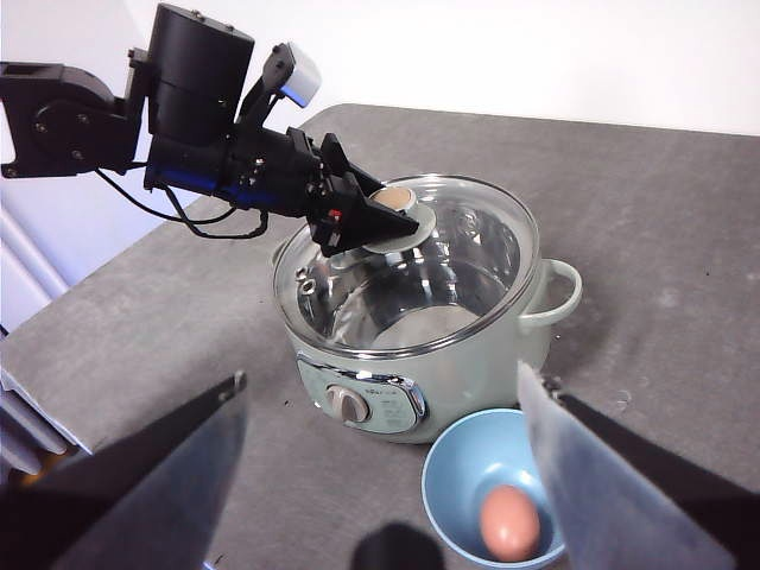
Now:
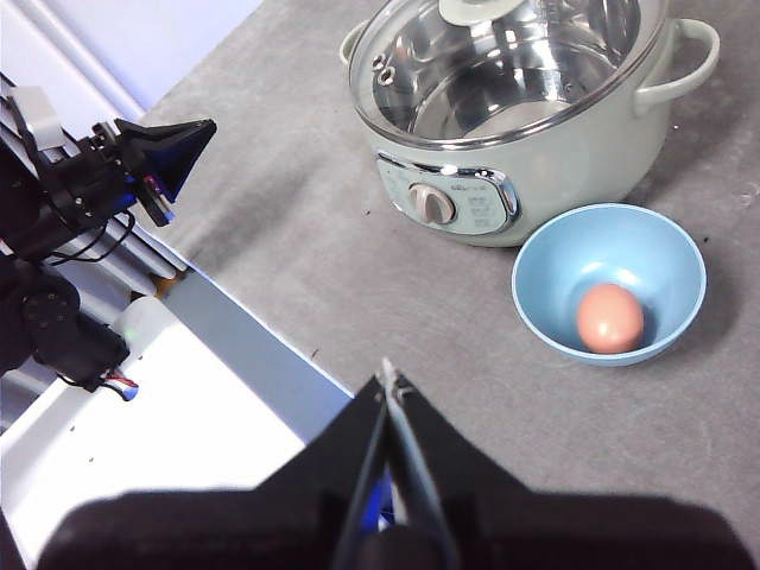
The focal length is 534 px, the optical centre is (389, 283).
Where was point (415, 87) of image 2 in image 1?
[332, 294]
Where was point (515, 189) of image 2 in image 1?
[424, 393]
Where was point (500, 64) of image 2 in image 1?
[409, 275]
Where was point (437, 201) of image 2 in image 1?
[352, 402]
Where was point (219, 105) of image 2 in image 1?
[144, 288]
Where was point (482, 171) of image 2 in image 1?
[394, 378]
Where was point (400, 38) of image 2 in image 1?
[320, 254]
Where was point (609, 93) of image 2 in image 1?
[499, 317]
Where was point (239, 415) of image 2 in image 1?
out of view
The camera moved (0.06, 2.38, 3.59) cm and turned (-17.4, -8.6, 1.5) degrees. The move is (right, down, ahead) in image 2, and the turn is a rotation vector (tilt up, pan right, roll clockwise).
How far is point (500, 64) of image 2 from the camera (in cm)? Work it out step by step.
Match in image 1: (409, 275)
Lens distortion: small
Corrected for the turn = (409, 275) rotated by (17.4, 8.6, -1.5) degrees = (492, 103)
Parallax in y = 103 - 64 = 39 px
Pixels from centre = 103 - 283 = -180 px
Depth = (focal length * move down - pixels from centre * move ahead) / parallax = (534 * 2.38 - (-180) * 3.59) / 39 = (1270.92 - (-646.2)) / 39 = 1917.12 / 39 = 49.2 cm
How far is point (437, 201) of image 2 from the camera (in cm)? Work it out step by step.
Match in image 1: (352, 402)
Lens distortion: small
Corrected for the turn = (352, 402) rotated by (17.4, 8.6, -1.5) degrees = (434, 237)
Parallax in y = 237 - 201 = 36 px
Pixels from centre = 237 - 283 = -46 px
Depth = (focal length * move down - pixels from centre * move ahead) / parallax = (534 * 2.38 - (-46) * 3.59) / 36 = (1270.92 - (-165.14)) / 36 = 1436.06 / 36 = 39.9 cm
